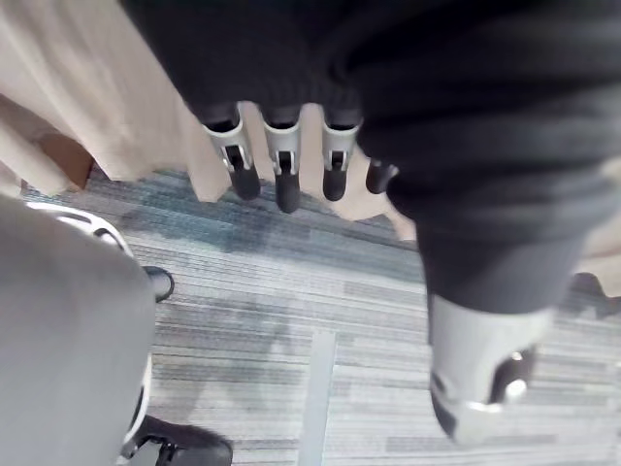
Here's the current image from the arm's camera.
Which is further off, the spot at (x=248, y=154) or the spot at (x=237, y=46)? The spot at (x=248, y=154)
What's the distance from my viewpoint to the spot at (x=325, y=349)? ~58.2 cm
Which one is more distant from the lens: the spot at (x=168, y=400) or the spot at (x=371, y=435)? The spot at (x=371, y=435)
